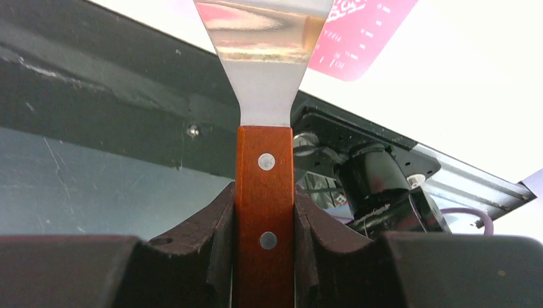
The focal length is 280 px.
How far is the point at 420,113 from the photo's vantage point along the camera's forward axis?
27.3 cm

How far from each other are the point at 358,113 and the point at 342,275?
0.235 meters

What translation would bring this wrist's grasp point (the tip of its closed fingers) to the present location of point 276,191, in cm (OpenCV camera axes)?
(0.6, -0.3, -4.0)

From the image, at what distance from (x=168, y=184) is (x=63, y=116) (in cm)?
11.7

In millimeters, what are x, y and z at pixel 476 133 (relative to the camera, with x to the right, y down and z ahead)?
(228, -22, 302)

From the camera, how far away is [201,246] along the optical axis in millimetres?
64

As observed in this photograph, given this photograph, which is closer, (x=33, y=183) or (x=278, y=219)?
(x=278, y=219)

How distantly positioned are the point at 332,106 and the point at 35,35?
0.755 feet

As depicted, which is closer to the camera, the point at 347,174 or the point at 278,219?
the point at 278,219

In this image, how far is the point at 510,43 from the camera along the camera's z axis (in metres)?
0.227

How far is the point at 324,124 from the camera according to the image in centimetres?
26.6

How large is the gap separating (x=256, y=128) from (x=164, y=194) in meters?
0.240

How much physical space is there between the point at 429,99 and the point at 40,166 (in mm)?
380

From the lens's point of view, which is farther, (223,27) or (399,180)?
(399,180)

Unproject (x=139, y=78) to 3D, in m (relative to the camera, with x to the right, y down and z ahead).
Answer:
(-0.101, -0.058, 0.214)

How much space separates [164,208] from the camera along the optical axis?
0.338 meters

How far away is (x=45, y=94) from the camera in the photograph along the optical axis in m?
0.214

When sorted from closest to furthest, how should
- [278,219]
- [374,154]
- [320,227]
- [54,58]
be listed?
[320,227]
[278,219]
[54,58]
[374,154]

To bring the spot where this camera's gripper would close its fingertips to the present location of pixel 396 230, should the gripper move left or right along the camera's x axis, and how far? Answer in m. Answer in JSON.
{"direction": "right", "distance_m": 0.094}

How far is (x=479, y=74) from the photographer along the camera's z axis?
0.247m

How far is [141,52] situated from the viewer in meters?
0.201

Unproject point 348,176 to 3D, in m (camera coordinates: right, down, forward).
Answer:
(0.078, 0.022, 0.274)

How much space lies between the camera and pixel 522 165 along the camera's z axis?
0.356 m

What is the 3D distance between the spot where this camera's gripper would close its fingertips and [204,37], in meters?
0.120

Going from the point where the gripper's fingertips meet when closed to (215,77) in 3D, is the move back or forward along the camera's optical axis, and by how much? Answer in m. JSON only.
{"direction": "forward", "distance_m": 0.072}

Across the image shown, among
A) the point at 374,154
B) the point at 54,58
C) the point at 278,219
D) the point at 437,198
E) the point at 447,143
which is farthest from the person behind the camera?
the point at 437,198
